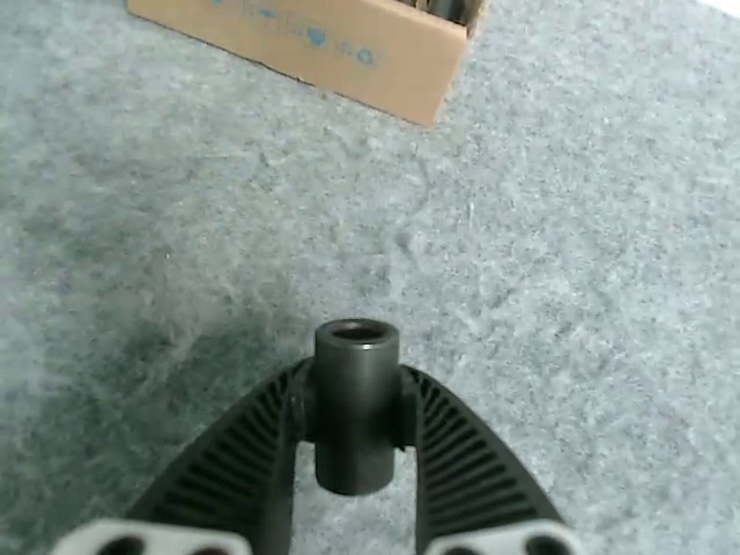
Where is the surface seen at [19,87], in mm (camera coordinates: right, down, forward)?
(-146, -77, 209)

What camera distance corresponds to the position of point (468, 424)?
0.336 ft

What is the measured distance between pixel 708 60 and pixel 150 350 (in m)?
0.359

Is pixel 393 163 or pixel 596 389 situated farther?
pixel 393 163

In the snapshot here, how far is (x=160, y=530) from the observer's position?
0.070 meters

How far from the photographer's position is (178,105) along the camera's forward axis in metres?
0.221

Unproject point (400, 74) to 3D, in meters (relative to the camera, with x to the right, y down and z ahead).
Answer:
(0.007, -0.088, 0.225)

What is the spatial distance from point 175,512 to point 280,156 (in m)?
0.166

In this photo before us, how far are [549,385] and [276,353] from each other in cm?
10.1

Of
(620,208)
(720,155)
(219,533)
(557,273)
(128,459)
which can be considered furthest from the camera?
(720,155)

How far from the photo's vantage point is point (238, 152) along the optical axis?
0.216m

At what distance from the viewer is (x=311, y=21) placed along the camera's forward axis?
0.708 feet

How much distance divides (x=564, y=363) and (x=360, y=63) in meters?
0.151

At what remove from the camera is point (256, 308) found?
0.184m

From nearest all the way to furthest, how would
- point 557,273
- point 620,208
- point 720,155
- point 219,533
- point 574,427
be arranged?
point 219,533 < point 574,427 < point 557,273 < point 620,208 < point 720,155

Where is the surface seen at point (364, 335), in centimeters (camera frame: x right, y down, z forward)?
(-0.4, 1.3, 12.1)

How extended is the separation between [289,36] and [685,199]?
8.05 inches

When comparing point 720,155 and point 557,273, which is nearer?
point 557,273

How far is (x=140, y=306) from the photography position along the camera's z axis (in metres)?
0.176

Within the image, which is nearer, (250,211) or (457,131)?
(250,211)

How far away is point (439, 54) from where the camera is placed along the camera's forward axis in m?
0.212

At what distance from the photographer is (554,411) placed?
0.189m
